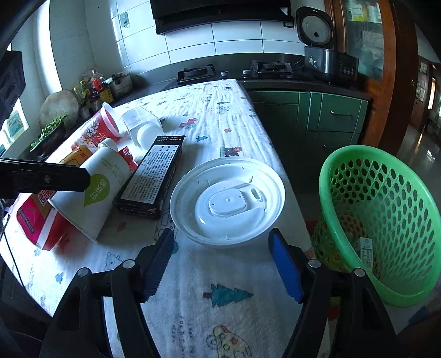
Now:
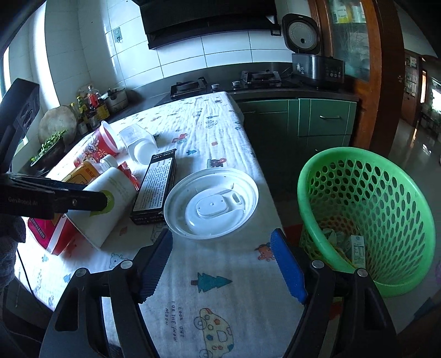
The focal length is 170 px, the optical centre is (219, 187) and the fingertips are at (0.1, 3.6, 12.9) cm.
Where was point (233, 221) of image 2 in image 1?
[254, 222]
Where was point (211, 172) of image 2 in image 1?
[226, 162]
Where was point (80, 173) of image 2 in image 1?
[75, 157]
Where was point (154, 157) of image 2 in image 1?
[158, 139]
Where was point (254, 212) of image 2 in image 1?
[280, 213]
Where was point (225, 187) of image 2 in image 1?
[242, 180]
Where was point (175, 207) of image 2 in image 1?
[183, 201]
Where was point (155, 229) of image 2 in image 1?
[159, 227]
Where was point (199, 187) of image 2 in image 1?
[211, 179]
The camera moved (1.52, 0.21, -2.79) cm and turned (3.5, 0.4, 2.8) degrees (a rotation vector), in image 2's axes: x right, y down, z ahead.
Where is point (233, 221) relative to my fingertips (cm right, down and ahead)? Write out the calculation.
In image 1: (254, 222)
Lens distortion: small
Corrected for the turn = (254, 222) rotated by (-3.5, -0.4, -2.8) degrees = (255, 231)
Disparity in x = 255 - 233 = 22 px
Pixels from centre = 255 - 219 = 36 px
Depth = (focal length × move right - pixels from centre × move ahead) / disparity = (170 × 1.52 - 36 × (-2.79)) / 22 = (258.4 - (-100.44)) / 22 = 358.84 / 22 = 16.3 cm
Right of the camera = (x - centre x) × depth / focal length = (233 - 219) × 16.3 / 170 = 1.3 cm
Down from the camera = (y - centre y) × depth / focal length = (221 - 187) × 16.3 / 170 = 3.3 cm
Offset = (right, down, depth) - fingertips = (1.3, 3.3, 16.3) - (0.1, 3.6, 12.9) = (1.2, -0.3, 3.4) cm
Between the fingers? no
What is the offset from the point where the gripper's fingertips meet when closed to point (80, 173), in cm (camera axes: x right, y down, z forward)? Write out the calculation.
In image 1: (75, 157)
Lens distortion: too large to triangulate
Depth by eye ≈ 17.6 cm
Right of the camera ≈ -19.1 cm
Down from the camera ≈ -2.0 cm
Offset = (right, down, depth) - fingertips = (-19.1, -2.0, 17.6) - (0.1, 3.6, 12.9) = (-19.2, -5.6, 4.7) cm
Between the fingers? no
